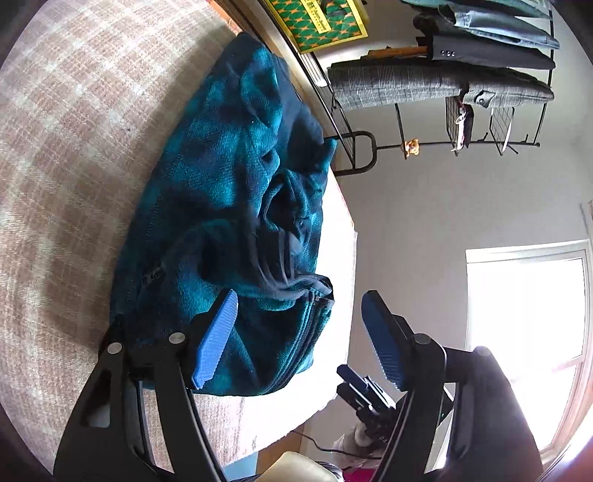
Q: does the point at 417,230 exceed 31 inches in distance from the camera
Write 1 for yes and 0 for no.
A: 1
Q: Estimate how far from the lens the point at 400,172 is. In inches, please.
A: 56.7 inches
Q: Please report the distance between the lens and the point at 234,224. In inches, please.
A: 7.3 inches
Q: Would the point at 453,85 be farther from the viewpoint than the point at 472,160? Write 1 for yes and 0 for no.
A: 0
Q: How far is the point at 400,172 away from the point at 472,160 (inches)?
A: 22.8 inches
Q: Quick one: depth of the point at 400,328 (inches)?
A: 3.1 inches
